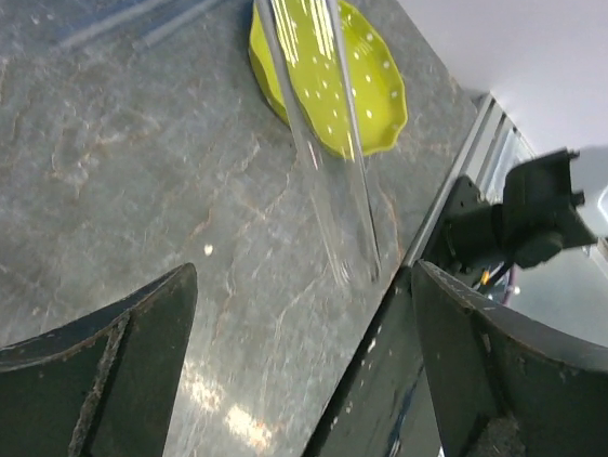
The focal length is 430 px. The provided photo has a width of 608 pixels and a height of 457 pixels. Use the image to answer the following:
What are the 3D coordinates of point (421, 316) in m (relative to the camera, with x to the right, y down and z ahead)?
(0.037, 0.028, 0.135)

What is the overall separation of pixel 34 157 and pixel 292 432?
25.3 centimetres

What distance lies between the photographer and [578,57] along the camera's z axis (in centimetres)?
56.5

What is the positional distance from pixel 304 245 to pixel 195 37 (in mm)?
200

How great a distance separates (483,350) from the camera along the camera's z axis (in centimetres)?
8.8

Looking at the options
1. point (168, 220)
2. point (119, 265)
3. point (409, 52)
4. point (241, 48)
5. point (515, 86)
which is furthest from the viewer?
point (515, 86)

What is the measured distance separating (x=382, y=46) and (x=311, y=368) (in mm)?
358

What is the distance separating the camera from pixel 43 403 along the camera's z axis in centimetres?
6.3

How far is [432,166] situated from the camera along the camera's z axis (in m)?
0.507

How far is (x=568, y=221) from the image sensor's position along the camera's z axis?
0.349 meters

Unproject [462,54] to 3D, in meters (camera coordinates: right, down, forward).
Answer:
(0.239, -0.262, 0.629)

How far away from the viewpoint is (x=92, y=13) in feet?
1.016

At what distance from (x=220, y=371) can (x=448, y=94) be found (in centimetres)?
47.9

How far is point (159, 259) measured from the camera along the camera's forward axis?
0.946 feet

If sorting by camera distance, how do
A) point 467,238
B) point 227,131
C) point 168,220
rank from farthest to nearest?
point 467,238 → point 227,131 → point 168,220

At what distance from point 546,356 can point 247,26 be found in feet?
1.311

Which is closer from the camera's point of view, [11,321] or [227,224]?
[11,321]

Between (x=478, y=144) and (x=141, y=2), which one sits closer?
(x=141, y=2)

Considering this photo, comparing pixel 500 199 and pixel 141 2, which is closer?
pixel 141 2

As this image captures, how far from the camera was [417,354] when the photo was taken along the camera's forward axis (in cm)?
39.8

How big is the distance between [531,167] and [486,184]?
182mm

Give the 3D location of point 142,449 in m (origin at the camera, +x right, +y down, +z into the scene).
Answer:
(-0.038, 0.052, 0.100)

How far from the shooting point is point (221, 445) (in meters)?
0.277
